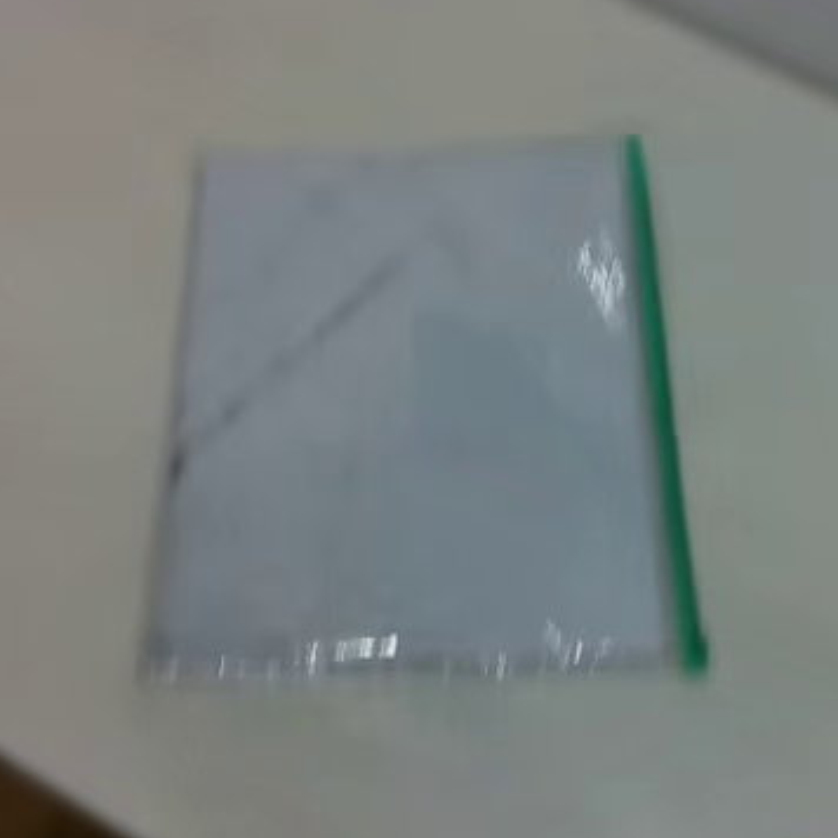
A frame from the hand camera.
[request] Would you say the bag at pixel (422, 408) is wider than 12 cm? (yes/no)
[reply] yes
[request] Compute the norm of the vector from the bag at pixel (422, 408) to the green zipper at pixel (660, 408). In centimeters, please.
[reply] approx. 11.4 cm
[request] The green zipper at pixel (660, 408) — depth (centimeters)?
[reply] approx. 69.1 cm
